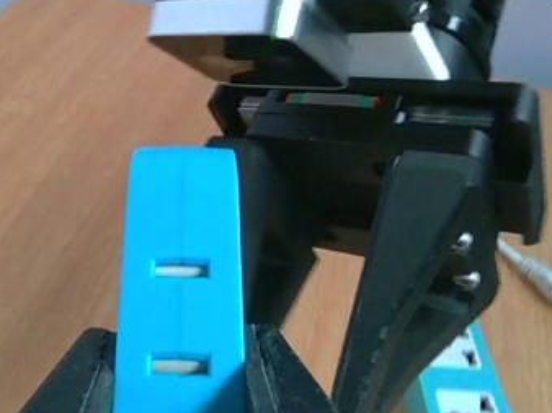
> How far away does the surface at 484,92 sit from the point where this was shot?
Its depth is about 179 mm.
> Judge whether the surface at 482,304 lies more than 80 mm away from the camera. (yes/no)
Yes
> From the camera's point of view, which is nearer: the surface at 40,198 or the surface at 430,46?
The surface at 430,46 is in front.
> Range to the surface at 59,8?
Roughly 737 mm from the viewpoint.
